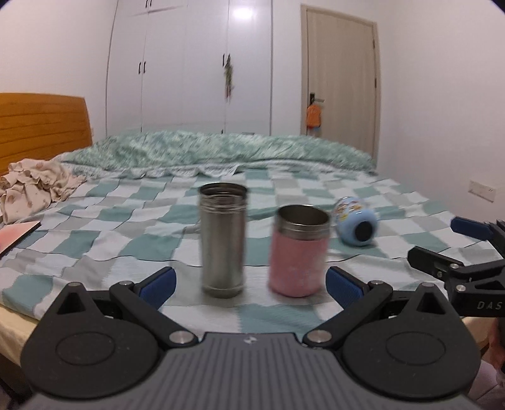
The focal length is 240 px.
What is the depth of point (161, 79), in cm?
195.6
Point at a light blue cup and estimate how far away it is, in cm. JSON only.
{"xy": [356, 224], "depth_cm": 43.2}
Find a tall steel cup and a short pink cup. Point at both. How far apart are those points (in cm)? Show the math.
Tall steel cup: pixel (223, 239), depth ≈ 28.0 cm
Short pink cup: pixel (298, 250), depth ≈ 28.5 cm
Gap in the image plane ≈ 9.2 cm
Depth gap = 28.5 - 28.0 = 0.5 cm
Total distance = √(gap in the image plane² + depth gap²) = √(9.2² + 0.5²) = 9.2 cm
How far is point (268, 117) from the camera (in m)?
2.17
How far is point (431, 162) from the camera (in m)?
1.56
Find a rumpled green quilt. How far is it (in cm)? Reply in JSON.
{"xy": [221, 149], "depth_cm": 113.4}
